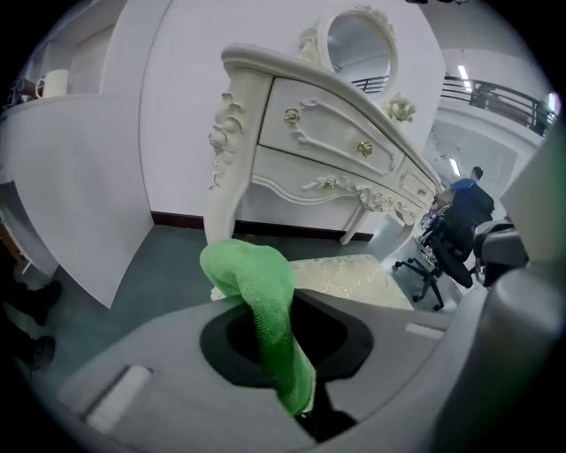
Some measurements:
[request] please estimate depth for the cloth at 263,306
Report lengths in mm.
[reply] Its depth is about 74 millimeters.
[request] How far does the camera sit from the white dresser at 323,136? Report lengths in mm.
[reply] The white dresser at 323,136 sits about 206 millimeters away.
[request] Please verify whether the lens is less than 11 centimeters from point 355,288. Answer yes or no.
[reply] No
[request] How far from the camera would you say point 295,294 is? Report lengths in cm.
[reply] The camera is 9.4 centimeters from point 295,294.
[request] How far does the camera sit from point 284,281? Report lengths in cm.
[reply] 9.3 centimeters or so.
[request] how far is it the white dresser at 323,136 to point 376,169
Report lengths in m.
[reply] Around 0.200 meters, point to point.
